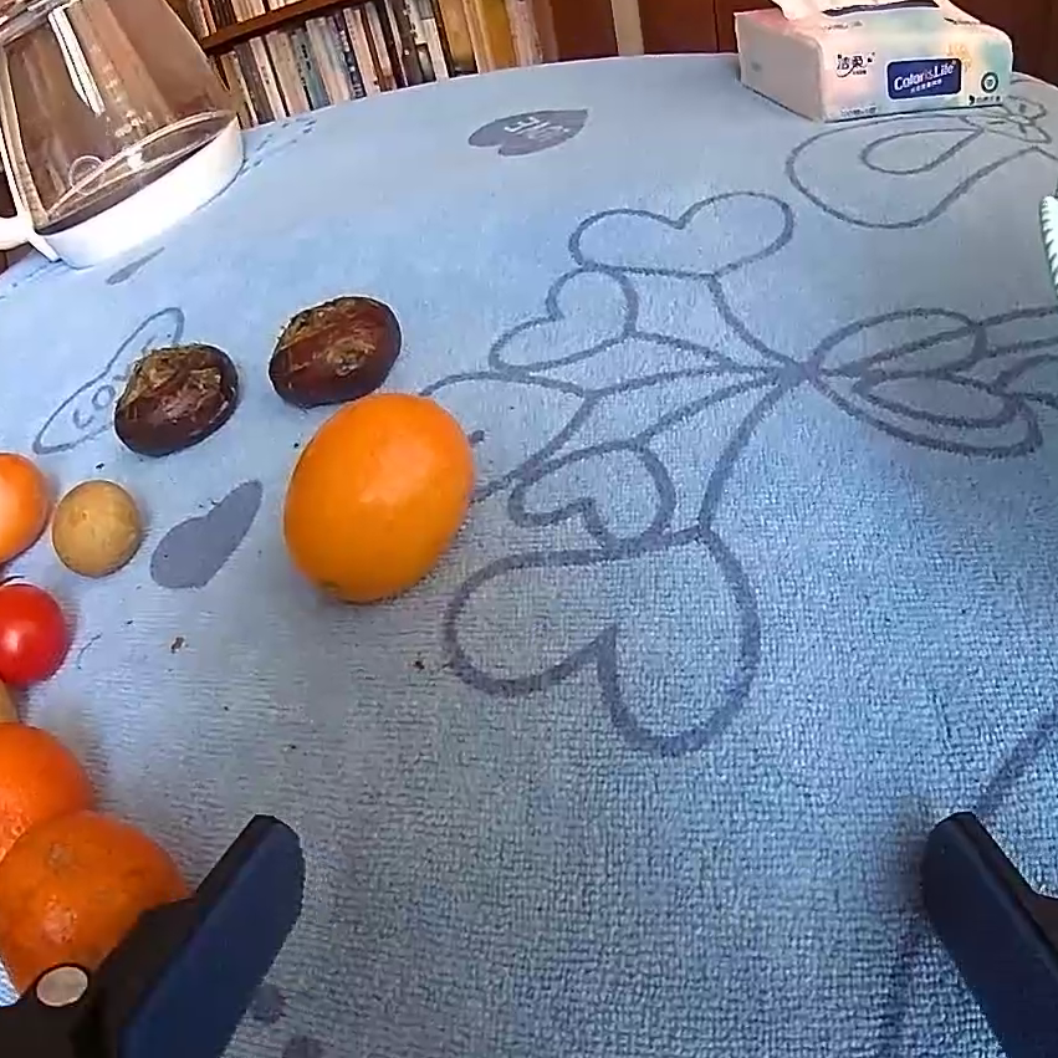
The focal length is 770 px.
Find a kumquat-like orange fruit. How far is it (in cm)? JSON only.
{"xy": [379, 494], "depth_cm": 14.1}
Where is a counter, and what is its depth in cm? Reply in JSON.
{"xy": [740, 1038], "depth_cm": 9.8}
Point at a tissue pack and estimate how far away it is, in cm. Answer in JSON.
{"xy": [870, 62], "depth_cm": 28.3}
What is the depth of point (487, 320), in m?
0.220
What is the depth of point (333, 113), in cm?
42.6
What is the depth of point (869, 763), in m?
0.121
